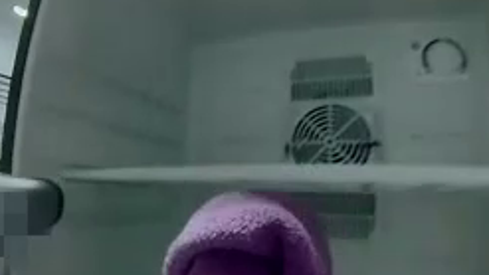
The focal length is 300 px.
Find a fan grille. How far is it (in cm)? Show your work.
Pixel: (333, 135)
Edge pixels: (292, 133), (371, 133)
Span in the image = 371 − 292 = 79 px
Real span ≈ 8.1 cm
Distance = focal length × real span ÷ span in the image = 300 × 8.1 ÷ 79 = 30.8 cm
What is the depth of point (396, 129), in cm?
27.7
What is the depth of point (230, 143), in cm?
34.5
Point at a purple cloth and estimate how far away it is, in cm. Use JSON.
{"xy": [250, 262], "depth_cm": 8.4}
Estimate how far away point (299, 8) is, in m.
0.290
